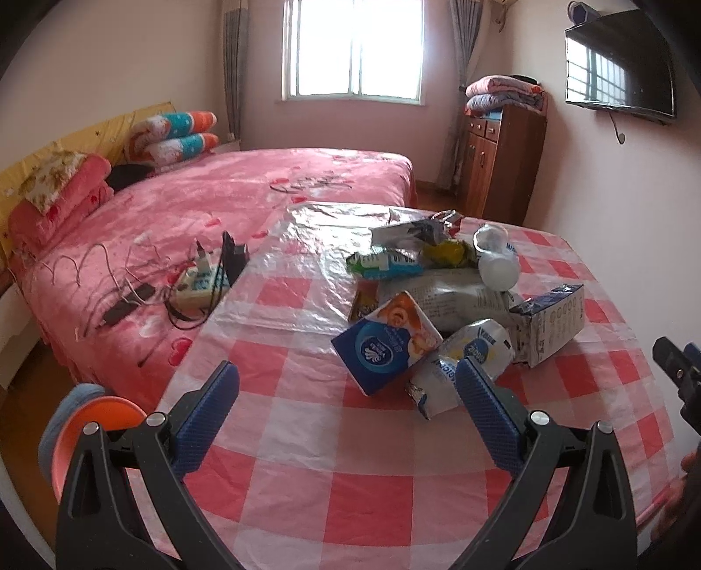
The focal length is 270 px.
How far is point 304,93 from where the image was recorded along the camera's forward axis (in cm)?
228.5

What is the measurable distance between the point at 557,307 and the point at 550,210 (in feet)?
4.455

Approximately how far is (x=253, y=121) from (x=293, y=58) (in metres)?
0.841

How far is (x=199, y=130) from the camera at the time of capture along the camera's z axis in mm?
1620

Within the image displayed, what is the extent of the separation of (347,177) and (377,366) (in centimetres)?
96.7

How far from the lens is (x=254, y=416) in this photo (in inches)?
7.40

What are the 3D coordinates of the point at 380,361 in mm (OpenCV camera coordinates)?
(26, 57, 198)

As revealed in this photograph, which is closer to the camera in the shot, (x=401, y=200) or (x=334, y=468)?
(x=334, y=468)

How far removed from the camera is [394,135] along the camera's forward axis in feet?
7.557

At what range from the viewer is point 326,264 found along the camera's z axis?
1.183 ft

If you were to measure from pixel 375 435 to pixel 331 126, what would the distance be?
2789mm

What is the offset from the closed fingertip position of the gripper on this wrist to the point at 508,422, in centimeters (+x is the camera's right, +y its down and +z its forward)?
(5.0, 0.7, -6.7)

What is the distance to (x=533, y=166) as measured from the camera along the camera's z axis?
123.2 centimetres

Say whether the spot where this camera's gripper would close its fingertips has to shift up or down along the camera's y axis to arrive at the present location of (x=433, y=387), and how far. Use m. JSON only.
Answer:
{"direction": "down", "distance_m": 0.041}

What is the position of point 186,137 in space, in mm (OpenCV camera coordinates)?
(-1205, -1128, 1533)

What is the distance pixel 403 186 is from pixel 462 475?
1.109 metres

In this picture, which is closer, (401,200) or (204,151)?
(401,200)

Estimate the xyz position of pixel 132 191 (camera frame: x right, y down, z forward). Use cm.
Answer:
(-124.7, -55.3, 112.7)

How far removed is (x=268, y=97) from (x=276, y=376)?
118.81 inches

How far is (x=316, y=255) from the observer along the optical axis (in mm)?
378

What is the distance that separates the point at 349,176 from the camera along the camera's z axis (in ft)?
3.403

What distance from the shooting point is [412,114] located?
214.1 cm

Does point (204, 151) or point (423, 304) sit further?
point (204, 151)

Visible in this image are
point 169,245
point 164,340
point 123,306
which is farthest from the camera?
point 169,245

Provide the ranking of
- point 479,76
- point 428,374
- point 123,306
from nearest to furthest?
point 428,374 < point 123,306 < point 479,76

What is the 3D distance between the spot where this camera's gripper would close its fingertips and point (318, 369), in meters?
0.108

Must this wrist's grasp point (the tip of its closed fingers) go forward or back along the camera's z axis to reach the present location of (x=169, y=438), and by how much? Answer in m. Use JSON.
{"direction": "back", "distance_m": 0.073}
